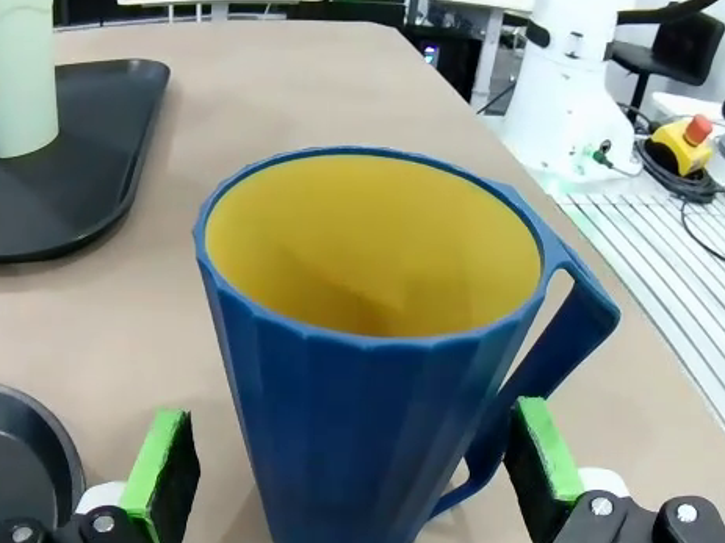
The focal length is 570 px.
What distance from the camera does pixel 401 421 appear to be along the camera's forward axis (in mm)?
105

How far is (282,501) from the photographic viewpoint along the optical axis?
140 mm

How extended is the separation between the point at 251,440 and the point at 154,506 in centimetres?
3.5

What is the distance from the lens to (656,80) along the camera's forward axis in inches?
108.06

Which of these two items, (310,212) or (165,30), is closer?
(310,212)

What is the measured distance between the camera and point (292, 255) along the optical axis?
0.16 metres

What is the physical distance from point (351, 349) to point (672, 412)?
0.701 feet

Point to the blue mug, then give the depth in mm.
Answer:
[368, 348], 90 mm

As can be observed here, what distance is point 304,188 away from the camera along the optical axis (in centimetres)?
14.9

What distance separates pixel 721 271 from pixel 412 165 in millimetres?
626

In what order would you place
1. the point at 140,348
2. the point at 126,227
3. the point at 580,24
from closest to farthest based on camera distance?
the point at 140,348 < the point at 126,227 < the point at 580,24

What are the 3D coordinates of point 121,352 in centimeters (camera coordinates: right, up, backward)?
(-10.6, -3.6, -23.3)

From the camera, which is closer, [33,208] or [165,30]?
[33,208]

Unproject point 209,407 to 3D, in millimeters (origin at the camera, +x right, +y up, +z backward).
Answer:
(-61, -55, -216)

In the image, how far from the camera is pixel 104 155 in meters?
0.37

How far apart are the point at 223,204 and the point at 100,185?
254 millimetres

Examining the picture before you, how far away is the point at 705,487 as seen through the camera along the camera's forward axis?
200mm

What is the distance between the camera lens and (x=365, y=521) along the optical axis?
14.1 cm
